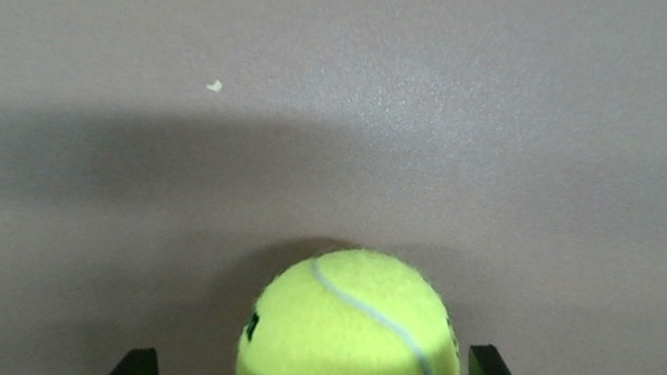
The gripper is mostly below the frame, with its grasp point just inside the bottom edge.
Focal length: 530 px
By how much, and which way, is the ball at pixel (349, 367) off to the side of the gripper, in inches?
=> Looks like 0.4 inches to the right.
